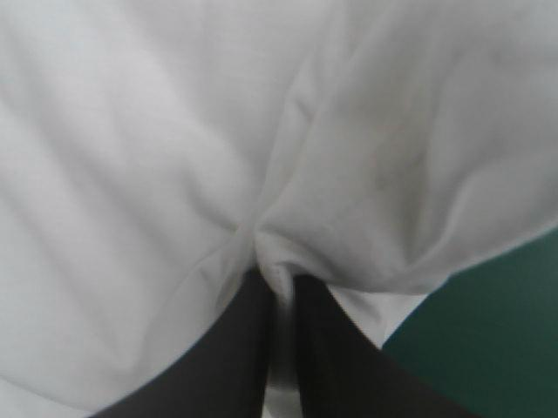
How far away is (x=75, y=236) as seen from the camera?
0.14 metres

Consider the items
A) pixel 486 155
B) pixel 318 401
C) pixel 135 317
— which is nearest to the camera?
pixel 318 401

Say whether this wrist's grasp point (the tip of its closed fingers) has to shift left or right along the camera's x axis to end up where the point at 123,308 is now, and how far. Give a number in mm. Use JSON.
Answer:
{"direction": "left", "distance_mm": 53}

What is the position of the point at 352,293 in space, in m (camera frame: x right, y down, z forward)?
(0.021, 0.029, 0.119)

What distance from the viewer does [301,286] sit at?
107 mm

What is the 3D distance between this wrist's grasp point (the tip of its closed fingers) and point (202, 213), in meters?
0.04

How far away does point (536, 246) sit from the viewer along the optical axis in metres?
0.12

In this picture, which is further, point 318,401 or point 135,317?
point 135,317

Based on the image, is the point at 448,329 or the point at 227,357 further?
the point at 448,329

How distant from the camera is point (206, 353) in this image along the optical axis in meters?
0.08

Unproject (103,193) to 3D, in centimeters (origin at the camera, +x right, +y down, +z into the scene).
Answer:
(-5.3, 0.2, 13.2)

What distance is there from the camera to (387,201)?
116 mm

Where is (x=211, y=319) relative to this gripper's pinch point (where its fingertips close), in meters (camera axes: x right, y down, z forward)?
(-0.022, 0.009, 0.014)

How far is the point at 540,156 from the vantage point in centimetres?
10.6

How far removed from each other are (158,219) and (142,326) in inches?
1.61

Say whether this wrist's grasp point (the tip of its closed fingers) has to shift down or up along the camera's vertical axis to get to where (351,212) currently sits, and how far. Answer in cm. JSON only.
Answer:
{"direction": "up", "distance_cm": 2.6}

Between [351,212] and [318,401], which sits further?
[351,212]

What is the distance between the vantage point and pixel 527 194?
0.11 meters

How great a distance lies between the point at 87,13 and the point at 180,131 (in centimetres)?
3.9

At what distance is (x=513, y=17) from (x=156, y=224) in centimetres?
10.9

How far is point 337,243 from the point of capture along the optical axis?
0.12 meters

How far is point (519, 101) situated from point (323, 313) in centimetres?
6.8

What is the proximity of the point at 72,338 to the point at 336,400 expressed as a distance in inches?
4.82

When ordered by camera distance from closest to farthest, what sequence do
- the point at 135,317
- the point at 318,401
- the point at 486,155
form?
1. the point at 318,401
2. the point at 486,155
3. the point at 135,317

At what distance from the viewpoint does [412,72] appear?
0.353ft

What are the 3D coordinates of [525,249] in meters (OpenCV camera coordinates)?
(0.066, 0.016, 0.116)
